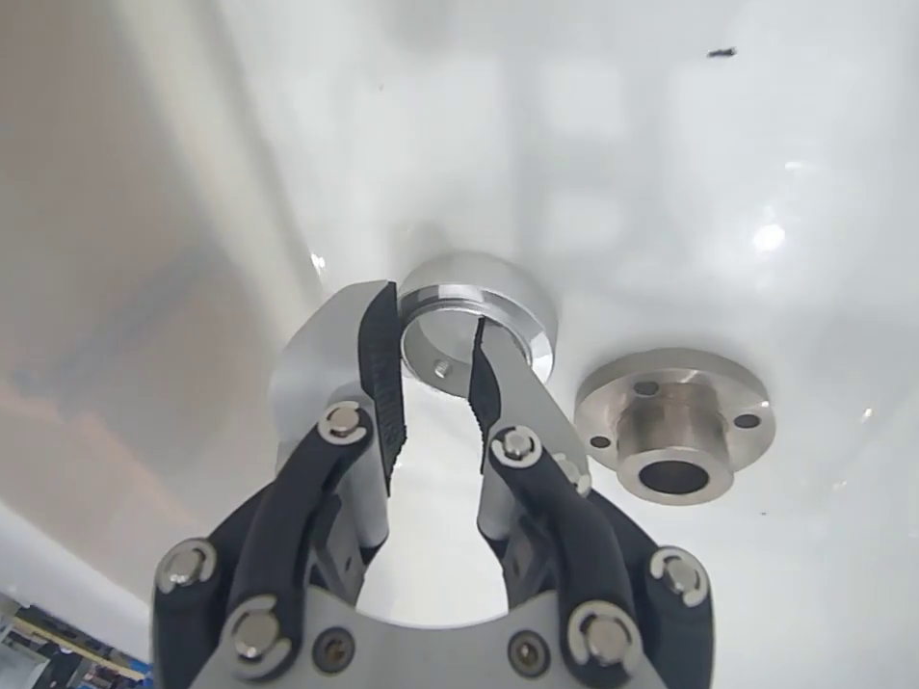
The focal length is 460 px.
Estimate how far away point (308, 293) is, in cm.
14.8
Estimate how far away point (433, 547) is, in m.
0.257
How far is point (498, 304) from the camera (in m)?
0.121
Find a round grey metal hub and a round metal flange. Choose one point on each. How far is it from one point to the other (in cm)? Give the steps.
Round grey metal hub: pixel (674, 420), depth ≈ 12.4 cm
Round metal flange: pixel (448, 293), depth ≈ 12.3 cm
Gap in the image plane ≈ 7.0 cm
Depth gap = 12.4 - 12.3 = 0.1 cm
Distance = sqrt(gap in the image plane^2 + depth gap^2) = sqrt(7.0^2 + 0.1^2) = 7.0 cm
